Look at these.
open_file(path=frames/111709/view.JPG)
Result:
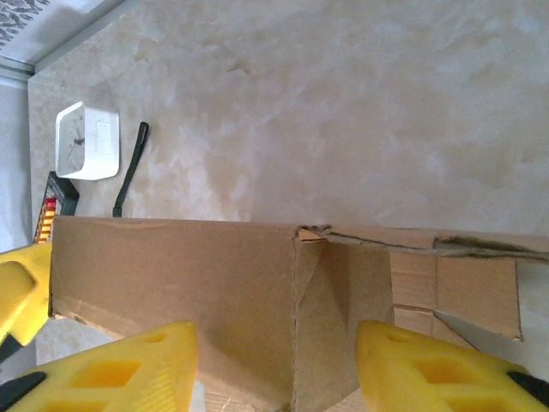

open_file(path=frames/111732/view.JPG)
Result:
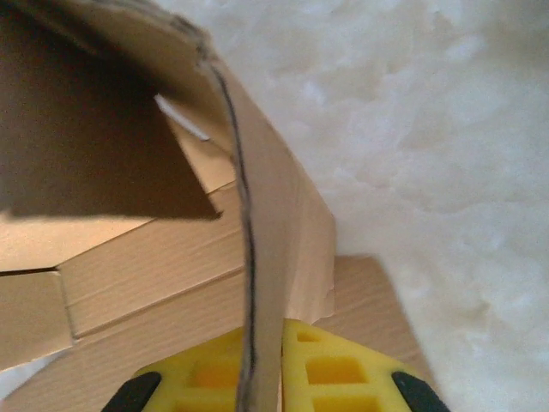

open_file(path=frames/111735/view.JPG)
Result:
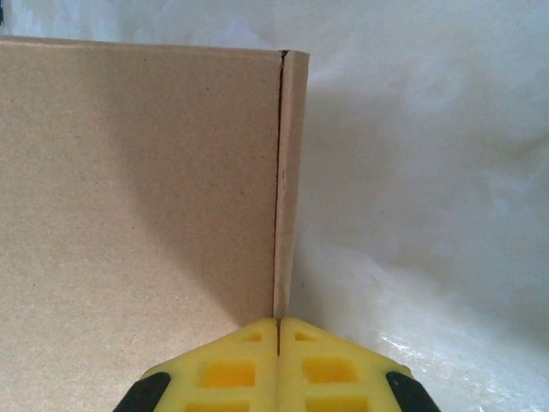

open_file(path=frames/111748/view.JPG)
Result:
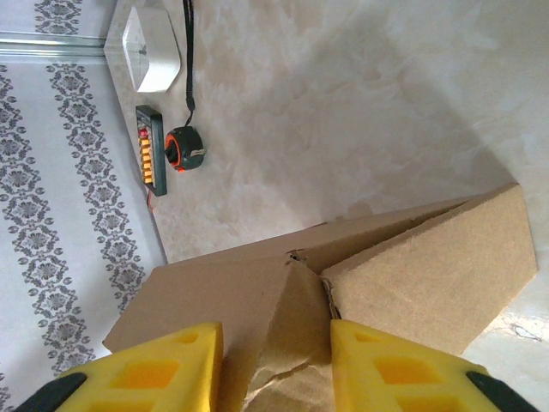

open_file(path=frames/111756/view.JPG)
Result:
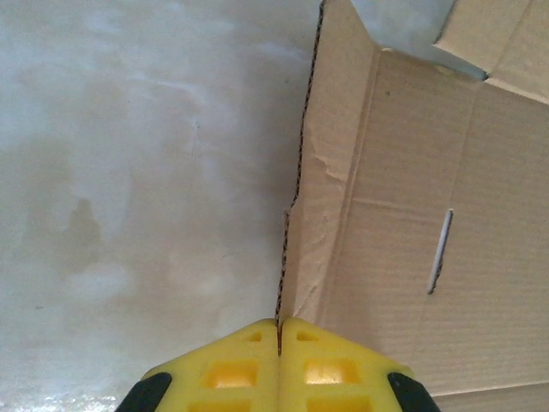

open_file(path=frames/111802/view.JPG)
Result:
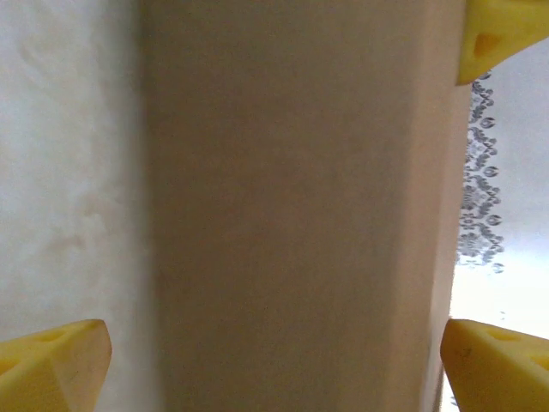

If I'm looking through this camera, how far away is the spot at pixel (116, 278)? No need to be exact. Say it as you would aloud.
twenty-one centimetres

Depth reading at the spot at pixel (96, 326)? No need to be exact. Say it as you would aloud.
nine centimetres

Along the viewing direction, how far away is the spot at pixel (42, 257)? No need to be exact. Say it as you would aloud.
seventeen centimetres

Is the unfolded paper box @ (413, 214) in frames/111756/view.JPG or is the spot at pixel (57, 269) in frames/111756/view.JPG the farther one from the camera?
the unfolded paper box @ (413, 214) in frames/111756/view.JPG

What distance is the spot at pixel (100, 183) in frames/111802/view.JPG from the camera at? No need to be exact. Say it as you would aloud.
twenty centimetres

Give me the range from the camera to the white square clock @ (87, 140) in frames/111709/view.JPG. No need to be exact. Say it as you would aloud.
thirty-eight centimetres

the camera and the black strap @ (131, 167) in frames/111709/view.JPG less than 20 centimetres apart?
no

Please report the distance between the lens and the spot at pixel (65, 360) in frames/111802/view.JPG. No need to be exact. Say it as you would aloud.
eight centimetres

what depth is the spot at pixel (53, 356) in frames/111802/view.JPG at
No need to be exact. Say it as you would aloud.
seven centimetres

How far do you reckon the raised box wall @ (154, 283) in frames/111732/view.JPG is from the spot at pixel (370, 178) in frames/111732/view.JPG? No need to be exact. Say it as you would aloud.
fourteen centimetres

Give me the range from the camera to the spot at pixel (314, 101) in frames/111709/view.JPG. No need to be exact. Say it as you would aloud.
twenty-five centimetres

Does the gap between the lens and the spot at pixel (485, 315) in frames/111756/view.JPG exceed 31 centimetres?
no

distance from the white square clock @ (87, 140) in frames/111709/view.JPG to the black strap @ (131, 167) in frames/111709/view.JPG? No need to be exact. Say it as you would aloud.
six centimetres

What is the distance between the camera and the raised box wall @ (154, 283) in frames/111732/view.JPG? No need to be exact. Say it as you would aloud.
twenty centimetres

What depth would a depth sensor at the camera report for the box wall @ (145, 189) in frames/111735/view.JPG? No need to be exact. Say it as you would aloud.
nine centimetres

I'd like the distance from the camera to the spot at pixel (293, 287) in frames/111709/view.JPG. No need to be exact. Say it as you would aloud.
eight centimetres

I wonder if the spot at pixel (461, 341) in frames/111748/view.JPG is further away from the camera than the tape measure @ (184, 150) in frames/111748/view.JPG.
no

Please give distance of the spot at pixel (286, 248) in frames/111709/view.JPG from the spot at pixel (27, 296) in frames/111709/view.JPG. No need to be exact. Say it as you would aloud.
seventeen centimetres

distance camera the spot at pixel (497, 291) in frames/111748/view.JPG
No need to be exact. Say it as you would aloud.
fifteen centimetres

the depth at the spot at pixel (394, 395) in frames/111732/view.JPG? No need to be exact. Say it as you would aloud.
six centimetres

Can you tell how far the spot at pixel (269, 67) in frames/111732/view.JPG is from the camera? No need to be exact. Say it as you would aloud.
twenty-one centimetres

